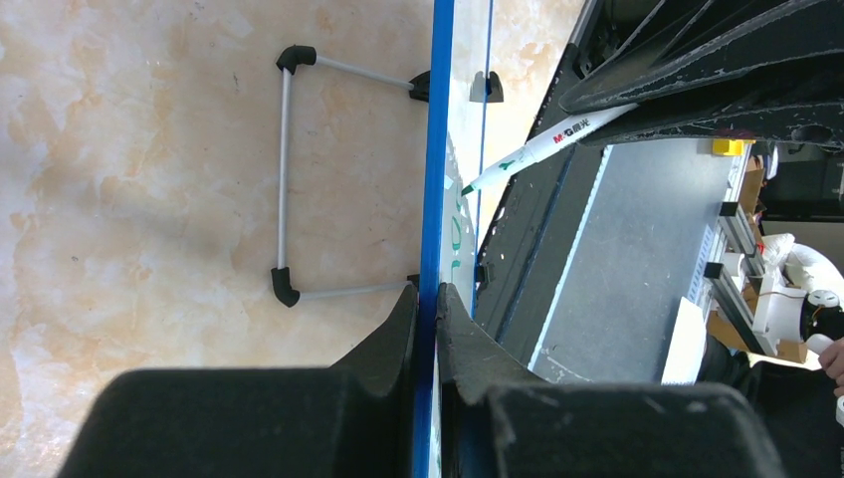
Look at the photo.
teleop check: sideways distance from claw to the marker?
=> right 60 mm
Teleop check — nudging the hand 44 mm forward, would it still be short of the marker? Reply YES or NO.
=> YES
